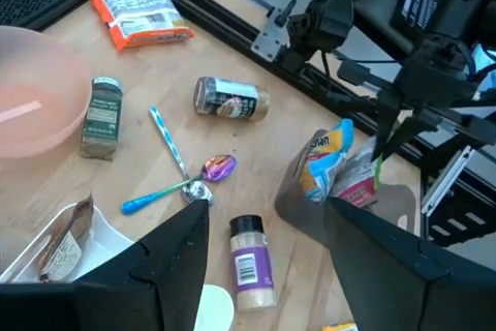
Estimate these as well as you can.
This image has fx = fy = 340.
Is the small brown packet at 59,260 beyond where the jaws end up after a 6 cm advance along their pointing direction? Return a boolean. True
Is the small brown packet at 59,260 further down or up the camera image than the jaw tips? Down.
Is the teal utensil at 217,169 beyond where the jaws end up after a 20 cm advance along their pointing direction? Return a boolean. True
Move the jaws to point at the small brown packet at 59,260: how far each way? 16.0 cm left; 13.1 cm down.
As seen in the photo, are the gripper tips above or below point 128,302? Above.
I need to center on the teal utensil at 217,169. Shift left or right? Left.
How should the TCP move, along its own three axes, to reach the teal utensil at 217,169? 3.4 cm left; 13.3 cm down; 34.5 cm forward.
